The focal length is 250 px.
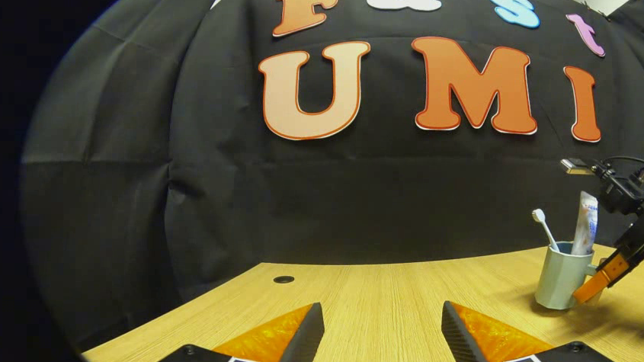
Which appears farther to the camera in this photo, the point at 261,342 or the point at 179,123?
the point at 179,123

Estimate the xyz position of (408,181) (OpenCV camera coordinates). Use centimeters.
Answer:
(21.6, -0.2, 58.9)

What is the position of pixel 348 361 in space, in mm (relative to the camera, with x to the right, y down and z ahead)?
(17, 262, 233)

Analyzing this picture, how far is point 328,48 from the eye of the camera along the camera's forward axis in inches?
23.63

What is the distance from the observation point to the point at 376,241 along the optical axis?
2.034ft

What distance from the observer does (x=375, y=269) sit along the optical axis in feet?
1.970

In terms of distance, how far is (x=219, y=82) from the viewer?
65.2 centimetres

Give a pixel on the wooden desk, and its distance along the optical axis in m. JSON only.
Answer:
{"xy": [388, 287], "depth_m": 0.479}

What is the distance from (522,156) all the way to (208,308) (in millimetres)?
892

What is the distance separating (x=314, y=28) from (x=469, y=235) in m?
0.830

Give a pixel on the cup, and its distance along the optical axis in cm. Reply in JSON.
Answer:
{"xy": [557, 280], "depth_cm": 20.3}

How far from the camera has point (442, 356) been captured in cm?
20.8

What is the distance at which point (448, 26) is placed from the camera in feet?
1.722

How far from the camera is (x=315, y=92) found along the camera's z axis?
61.2cm

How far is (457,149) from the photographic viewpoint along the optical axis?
552 mm

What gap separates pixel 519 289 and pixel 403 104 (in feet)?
1.885

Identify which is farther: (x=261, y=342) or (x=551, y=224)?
(x=551, y=224)

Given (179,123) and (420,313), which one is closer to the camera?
(420,313)

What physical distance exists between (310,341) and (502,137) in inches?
26.90
